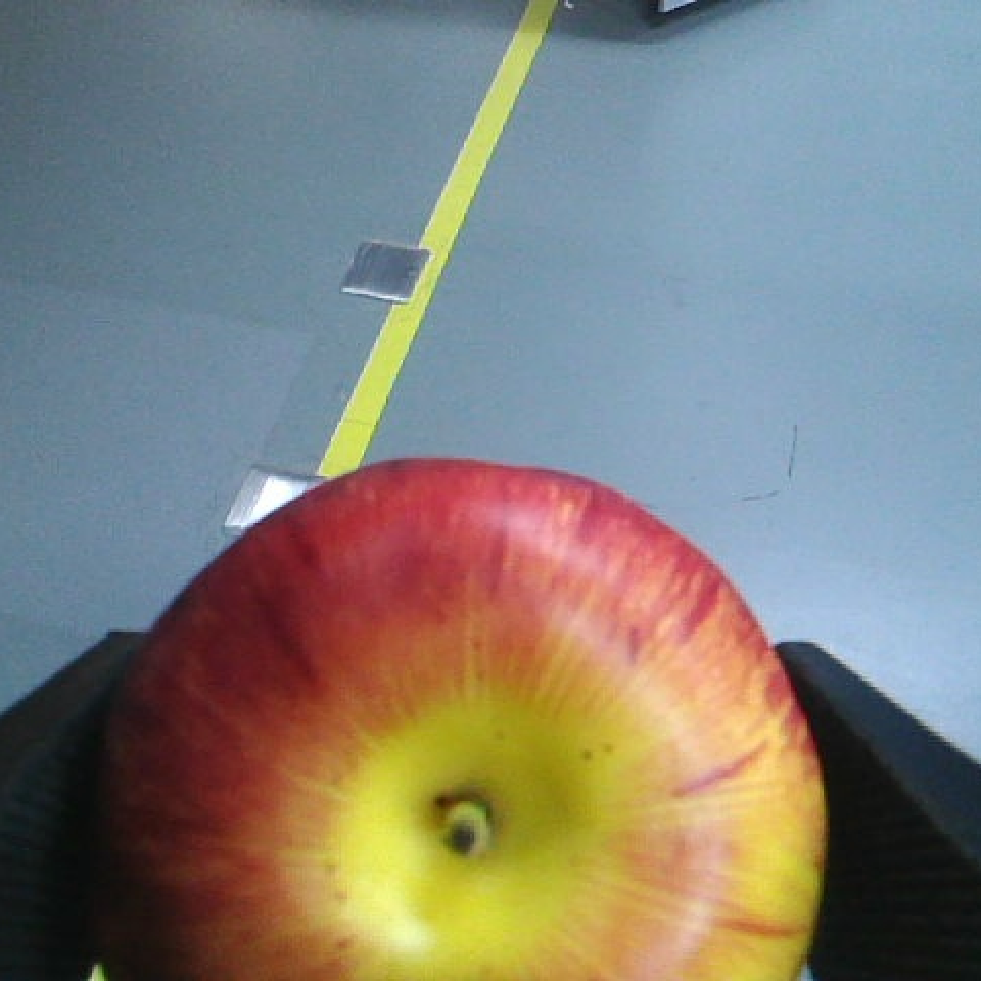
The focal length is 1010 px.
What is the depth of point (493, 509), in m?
0.101
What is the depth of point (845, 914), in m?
0.105
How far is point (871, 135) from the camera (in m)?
1.623
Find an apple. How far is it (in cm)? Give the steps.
Location: (462, 724)
Endpoints: (109, 720), (804, 720)
Size in the image = 804 − 109 = 695 px
Real size ≈ 7.1 cm
Distance = focal length × real size / size in the image = 1010 × 7.1 / 695 = 10.3 cm
